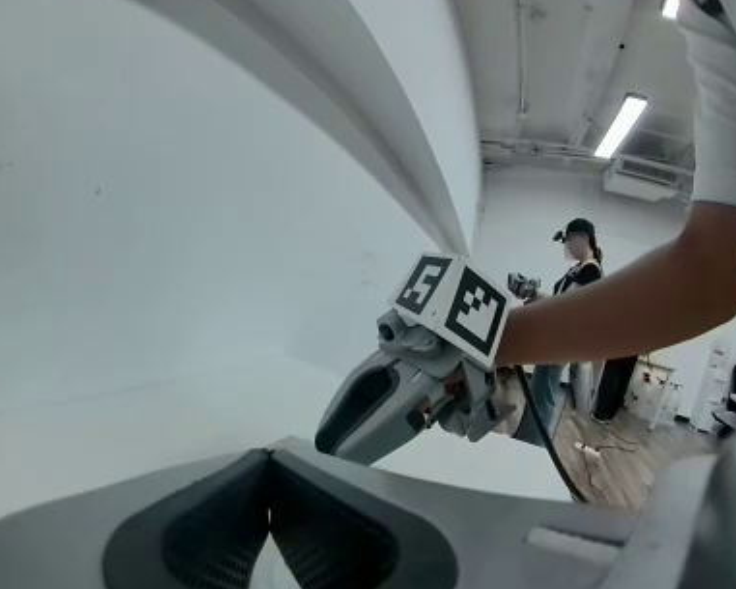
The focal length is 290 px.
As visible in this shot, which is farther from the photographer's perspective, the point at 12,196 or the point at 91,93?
the point at 91,93

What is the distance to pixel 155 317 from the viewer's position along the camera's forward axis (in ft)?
1.158

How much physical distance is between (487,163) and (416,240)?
3710mm

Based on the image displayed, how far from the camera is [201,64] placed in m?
0.345

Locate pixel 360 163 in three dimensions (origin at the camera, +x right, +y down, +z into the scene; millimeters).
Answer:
(-9, -416, 909)

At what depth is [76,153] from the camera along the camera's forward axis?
0.210 meters

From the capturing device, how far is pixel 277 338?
0.658 m

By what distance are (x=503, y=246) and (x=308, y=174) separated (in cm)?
454.3

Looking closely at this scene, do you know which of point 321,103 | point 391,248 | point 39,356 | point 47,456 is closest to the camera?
point 47,456

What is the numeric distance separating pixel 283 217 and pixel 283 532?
594 mm

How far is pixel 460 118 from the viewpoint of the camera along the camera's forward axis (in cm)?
181.7

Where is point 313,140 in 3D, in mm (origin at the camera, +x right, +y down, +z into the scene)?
(-112, -375, 659)

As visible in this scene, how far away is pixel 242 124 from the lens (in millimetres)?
450

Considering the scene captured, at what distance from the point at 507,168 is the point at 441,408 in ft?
16.939

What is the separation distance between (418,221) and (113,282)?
1587 mm

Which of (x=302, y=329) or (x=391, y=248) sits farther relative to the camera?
(x=391, y=248)

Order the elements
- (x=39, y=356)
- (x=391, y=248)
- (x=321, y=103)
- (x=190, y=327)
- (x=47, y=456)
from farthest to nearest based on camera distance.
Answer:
(x=391, y=248) > (x=321, y=103) > (x=190, y=327) > (x=39, y=356) > (x=47, y=456)

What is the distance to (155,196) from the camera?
12.75 inches

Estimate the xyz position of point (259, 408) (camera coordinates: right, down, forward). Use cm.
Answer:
(-16.2, 18.1, 41.5)

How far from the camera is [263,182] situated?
527 millimetres

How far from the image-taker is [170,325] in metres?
0.381

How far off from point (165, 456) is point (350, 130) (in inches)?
35.75

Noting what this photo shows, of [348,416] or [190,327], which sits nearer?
[348,416]
